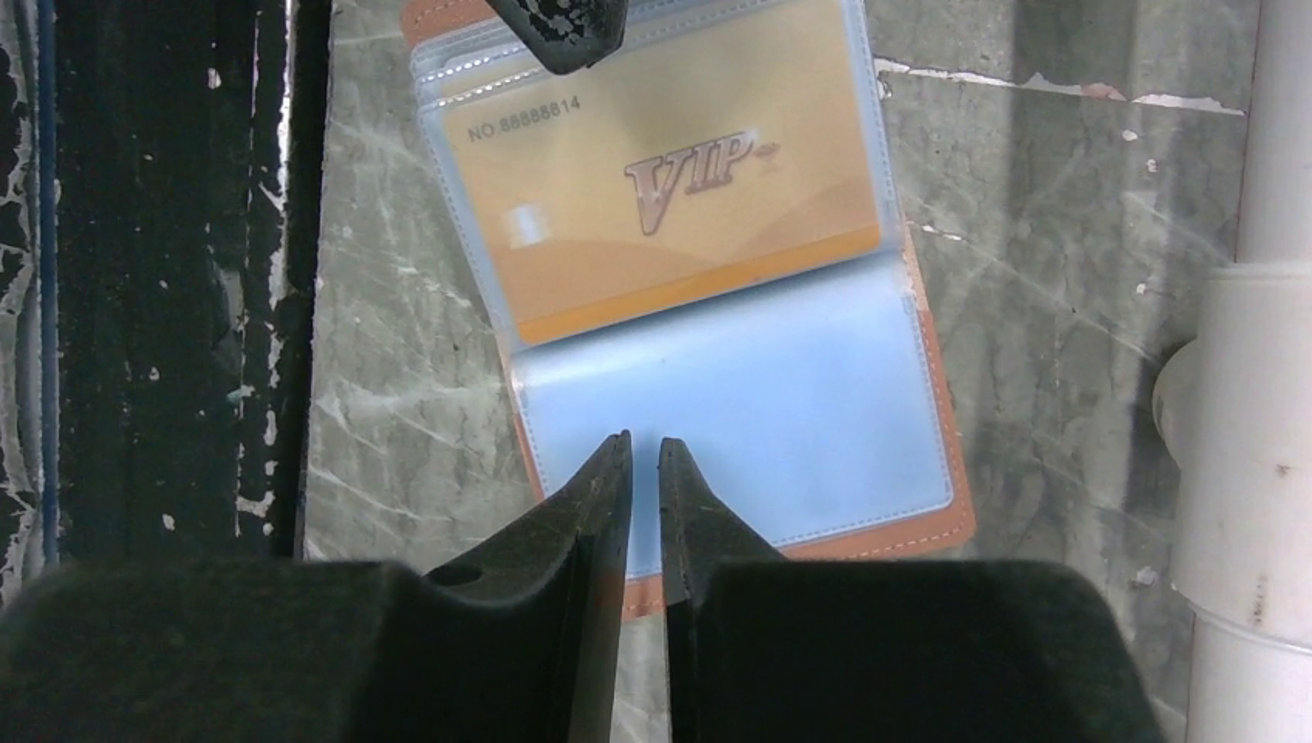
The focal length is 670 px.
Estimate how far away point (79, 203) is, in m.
0.17
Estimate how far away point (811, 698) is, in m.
0.03
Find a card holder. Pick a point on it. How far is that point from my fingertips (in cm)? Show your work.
Where the fingertips would meet: pixel (642, 453), depth ≈ 14.9 cm
Card holder: pixel (667, 181), depth ≈ 14.5 cm
Forward = object depth - fingertip depth = 14.5 - 14.9 = -0.4 cm
Right of the fingertips ≈ 0.6 cm
Down from the fingertips ≈ -5.9 cm
Distance = √(forward² + right² + down²) = √((-0.4)² + 0.6² + (-5.9)²) = 5.9 cm
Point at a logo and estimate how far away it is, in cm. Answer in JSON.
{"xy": [707, 158], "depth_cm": 14.4}
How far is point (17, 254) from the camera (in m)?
0.17
